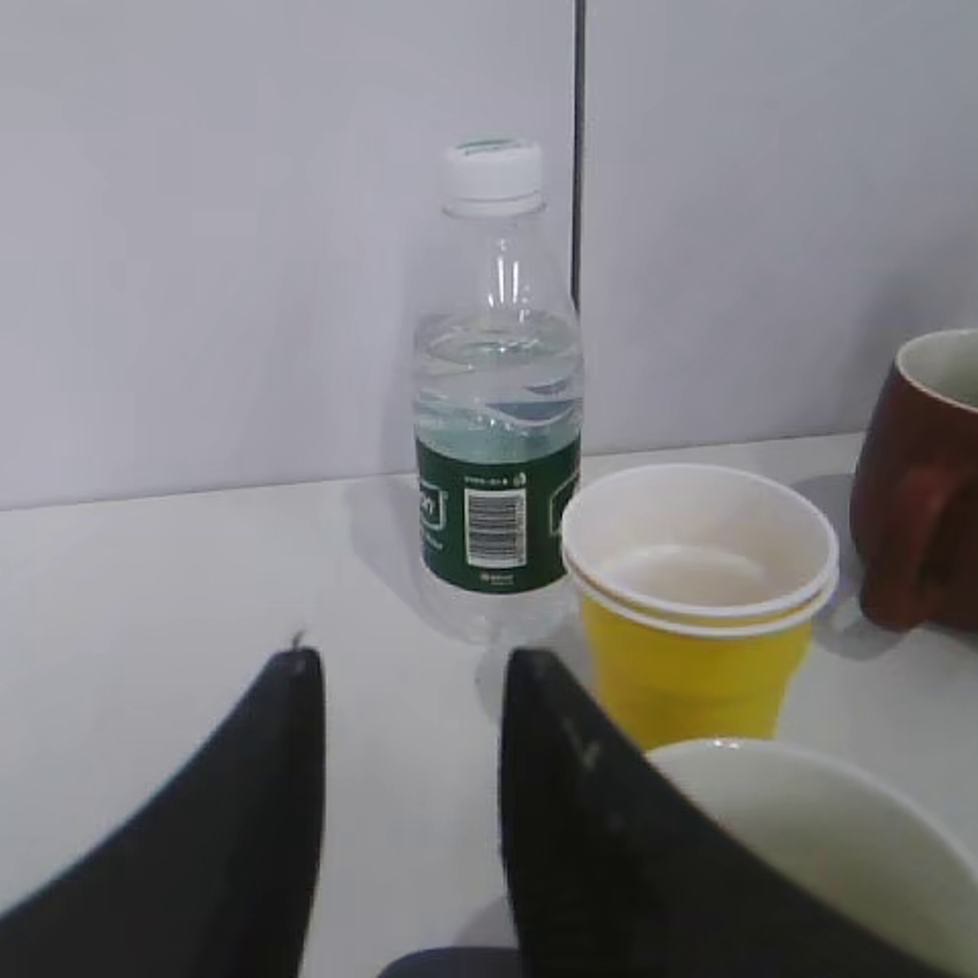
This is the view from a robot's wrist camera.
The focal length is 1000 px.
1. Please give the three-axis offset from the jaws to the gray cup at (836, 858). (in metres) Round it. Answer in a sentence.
The hand-frame displacement from the fingertips to the gray cup at (836, 858) is 0.09 m to the right, 0.07 m down and 0.06 m forward.
